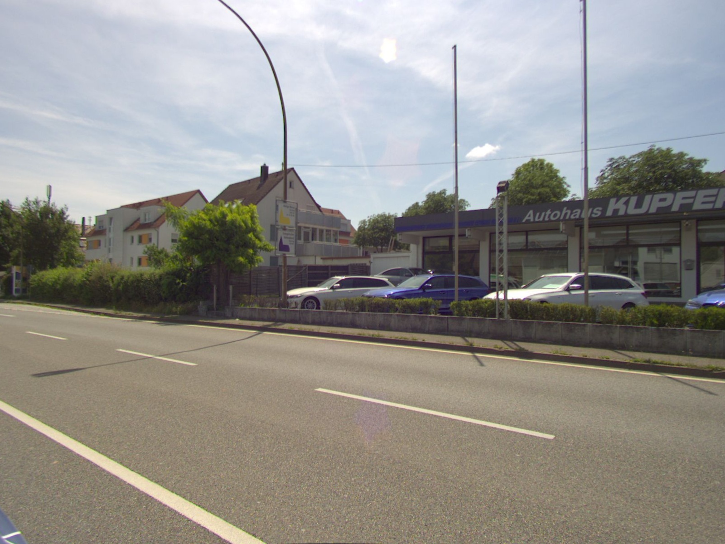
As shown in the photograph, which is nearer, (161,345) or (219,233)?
(161,345)

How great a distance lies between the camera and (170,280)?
714 inches

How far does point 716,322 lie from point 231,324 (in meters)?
11.7

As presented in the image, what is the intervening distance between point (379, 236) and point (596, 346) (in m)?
47.8

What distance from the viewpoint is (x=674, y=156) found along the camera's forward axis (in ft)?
126

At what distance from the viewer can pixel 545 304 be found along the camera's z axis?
997 centimetres

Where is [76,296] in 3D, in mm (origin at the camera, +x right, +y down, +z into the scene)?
(-18860, 1569, 28626)

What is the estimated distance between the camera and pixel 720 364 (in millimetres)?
7071

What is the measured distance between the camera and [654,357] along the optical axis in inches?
313

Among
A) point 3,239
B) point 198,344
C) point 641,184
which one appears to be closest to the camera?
point 198,344

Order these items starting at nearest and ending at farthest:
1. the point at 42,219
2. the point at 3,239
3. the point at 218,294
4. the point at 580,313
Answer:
the point at 580,313 → the point at 218,294 → the point at 42,219 → the point at 3,239

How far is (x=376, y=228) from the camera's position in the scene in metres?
58.0

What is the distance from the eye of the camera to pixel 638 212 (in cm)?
1712

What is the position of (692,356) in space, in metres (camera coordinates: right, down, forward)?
(5.41, 1.35, 7.82)

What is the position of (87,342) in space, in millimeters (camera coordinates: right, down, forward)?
(-6790, 1699, 10738)

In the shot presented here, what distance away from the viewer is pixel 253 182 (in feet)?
150

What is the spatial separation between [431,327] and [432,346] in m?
1.56

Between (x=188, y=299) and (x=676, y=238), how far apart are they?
780 inches

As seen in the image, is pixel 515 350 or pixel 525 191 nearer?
pixel 515 350

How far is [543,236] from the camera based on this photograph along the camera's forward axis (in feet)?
71.2

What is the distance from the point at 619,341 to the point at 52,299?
3815cm

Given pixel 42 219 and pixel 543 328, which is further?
pixel 42 219

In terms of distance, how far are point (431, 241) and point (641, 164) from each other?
25226mm
